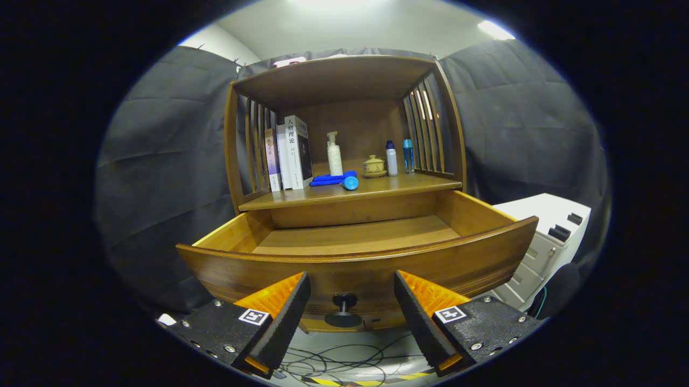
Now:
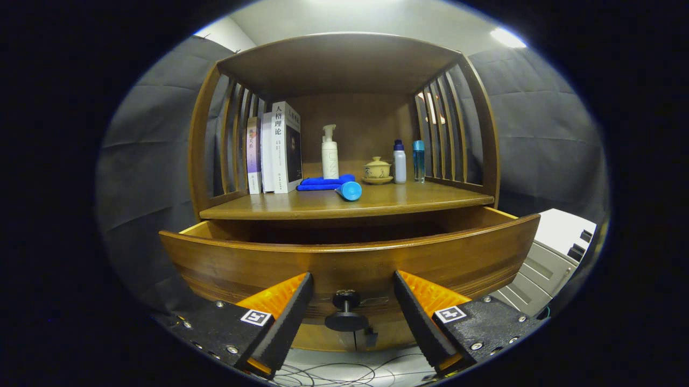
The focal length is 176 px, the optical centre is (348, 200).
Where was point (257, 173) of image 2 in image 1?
[277, 174]
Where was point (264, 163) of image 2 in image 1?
[282, 166]
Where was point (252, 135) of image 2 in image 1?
[270, 144]
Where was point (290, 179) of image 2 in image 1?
[304, 178]
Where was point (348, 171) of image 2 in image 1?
[350, 168]
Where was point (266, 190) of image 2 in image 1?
[285, 187]
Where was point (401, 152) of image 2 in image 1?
[392, 150]
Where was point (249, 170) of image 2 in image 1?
[270, 172]
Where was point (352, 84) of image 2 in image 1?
[347, 95]
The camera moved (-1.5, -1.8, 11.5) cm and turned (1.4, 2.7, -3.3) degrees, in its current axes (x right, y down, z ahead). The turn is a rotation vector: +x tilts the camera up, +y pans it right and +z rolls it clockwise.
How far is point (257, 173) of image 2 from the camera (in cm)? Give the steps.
In image 1: (277, 174)
Lens distortion: too large to triangulate
Depth by eye ≈ 40.0 cm
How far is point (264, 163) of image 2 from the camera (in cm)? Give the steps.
In image 1: (282, 166)
Lens distortion: too large to triangulate
Depth by eye ≈ 39.0 cm
